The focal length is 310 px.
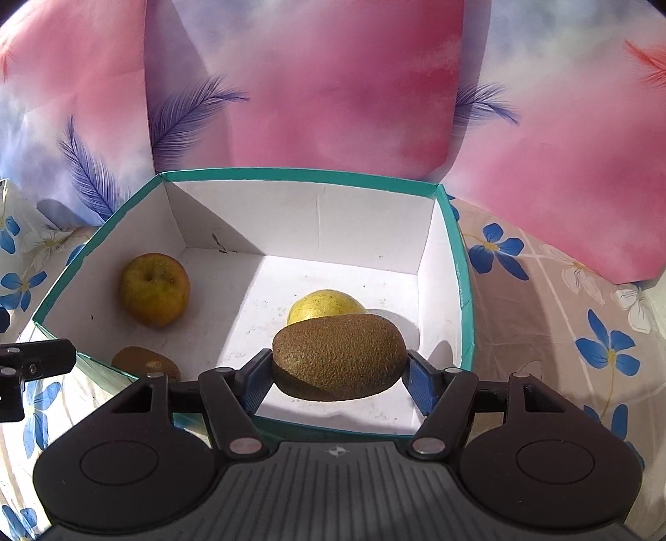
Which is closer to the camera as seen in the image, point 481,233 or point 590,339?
point 590,339

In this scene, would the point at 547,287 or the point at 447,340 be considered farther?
the point at 547,287

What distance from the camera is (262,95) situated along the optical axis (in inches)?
13.16

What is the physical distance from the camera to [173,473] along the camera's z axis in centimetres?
4.4

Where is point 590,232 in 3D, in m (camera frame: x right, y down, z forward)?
(0.329, -0.063, 0.301)

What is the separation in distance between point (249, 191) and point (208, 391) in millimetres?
237

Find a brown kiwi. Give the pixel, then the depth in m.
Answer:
(339, 358), 0.114 m

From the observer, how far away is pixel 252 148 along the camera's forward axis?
38.7cm

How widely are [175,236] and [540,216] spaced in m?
0.46

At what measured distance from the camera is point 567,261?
1.085ft

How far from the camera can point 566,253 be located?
1.116ft

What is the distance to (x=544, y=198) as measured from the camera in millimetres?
330

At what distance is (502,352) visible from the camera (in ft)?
0.82

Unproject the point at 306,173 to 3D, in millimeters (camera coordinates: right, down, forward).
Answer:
(-26, -93, 258)

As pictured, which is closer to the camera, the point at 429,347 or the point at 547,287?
the point at 429,347

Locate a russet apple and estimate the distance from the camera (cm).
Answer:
[154, 289], 23.5 cm

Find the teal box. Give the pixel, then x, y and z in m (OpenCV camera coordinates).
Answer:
[464, 291], at (0.072, 0.006, 0.164)

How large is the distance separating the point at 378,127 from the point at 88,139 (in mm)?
416

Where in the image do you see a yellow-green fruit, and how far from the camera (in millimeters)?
(324, 306), 219 millimeters

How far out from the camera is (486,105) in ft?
1.05

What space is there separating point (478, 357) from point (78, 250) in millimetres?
555
